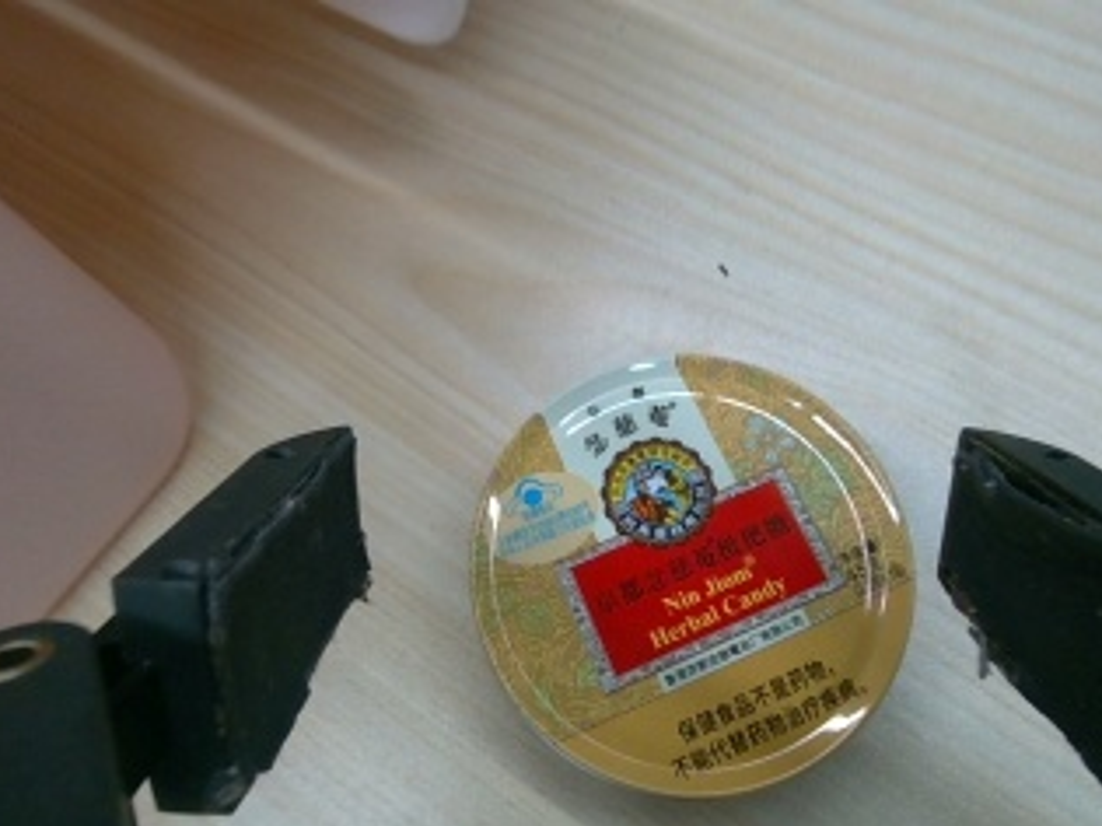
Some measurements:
Operator: Edge to edge, how wide is the round candy tin?
Robot: ~6.9 centimeters
Operator: For this image, determine the depth of the round candy tin.
Robot: ~12.0 centimeters
